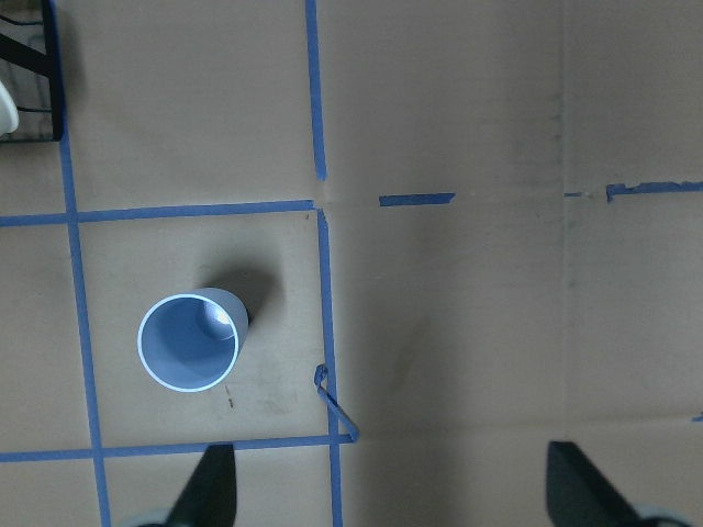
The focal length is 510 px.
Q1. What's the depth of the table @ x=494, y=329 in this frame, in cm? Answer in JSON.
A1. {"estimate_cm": 50.8}

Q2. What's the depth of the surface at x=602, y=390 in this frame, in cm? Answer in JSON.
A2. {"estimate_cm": 51.8}

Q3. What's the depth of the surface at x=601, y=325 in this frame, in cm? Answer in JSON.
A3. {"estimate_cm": 51.0}

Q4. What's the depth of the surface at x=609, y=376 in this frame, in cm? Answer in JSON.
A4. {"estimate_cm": 51.7}

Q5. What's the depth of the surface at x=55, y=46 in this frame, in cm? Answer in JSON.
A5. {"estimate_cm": 46.6}

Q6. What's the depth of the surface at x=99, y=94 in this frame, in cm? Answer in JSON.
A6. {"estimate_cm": 47.3}

